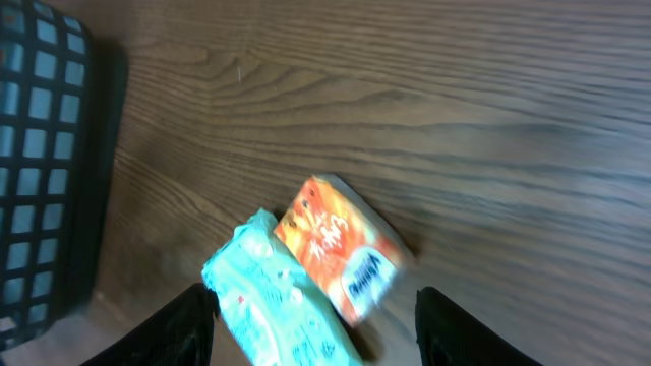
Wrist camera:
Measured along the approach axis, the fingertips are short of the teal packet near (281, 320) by 8 centimeters.
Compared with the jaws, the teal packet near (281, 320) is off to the left.
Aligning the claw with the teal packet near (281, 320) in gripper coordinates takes 3 centimeters to the left and 10 centimeters down.
